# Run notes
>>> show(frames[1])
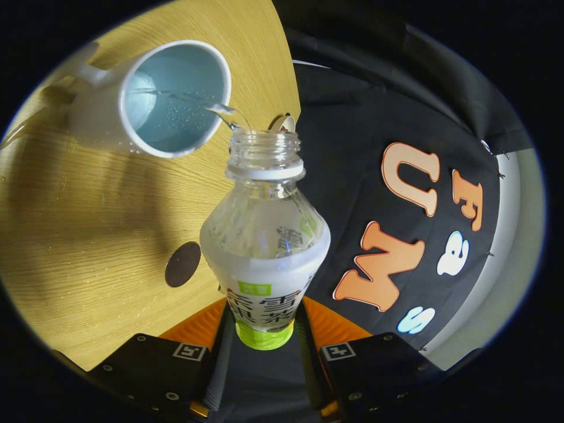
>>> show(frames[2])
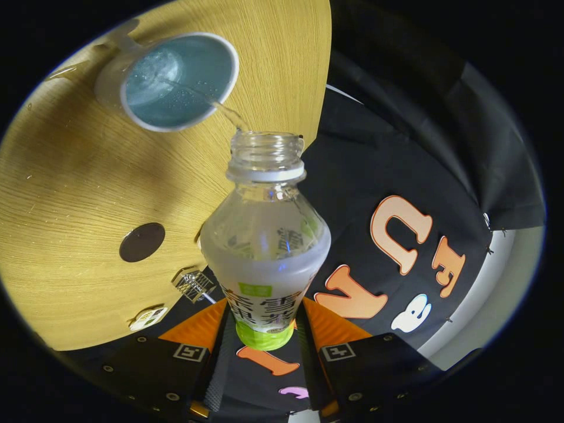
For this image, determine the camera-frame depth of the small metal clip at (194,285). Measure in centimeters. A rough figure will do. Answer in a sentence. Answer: Seen from the camera, the small metal clip at (194,285) lies at a depth of 50cm.
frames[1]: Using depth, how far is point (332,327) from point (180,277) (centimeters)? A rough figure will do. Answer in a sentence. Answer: In the real scene, point (332,327) and point (180,277) are separated by 32cm, point to point.
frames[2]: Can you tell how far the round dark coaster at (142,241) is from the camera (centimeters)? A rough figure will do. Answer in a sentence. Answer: The z-distance from the camera to the round dark coaster at (142,241) is 28cm.
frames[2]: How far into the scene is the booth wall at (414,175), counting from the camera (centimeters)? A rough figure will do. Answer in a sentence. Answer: The camera is separated from the booth wall at (414,175) by 79cm.
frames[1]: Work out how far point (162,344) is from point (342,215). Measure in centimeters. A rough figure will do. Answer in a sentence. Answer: The actual distance between point (162,344) and point (342,215) is close to 71cm.
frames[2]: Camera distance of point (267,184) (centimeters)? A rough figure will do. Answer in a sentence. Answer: Relative to the camera, point (267,184) sits at a depth of 7cm.
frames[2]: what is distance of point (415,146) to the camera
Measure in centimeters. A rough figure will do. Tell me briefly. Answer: Measured from the camera, point (415,146) is 83cm away.
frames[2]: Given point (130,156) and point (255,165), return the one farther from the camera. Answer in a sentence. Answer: Of the pair point (130,156) and point (255,165), the one farther out is point (130,156).
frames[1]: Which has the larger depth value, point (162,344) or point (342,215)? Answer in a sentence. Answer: Of point (162,344) and point (342,215), the more remote from the camera is point (342,215).
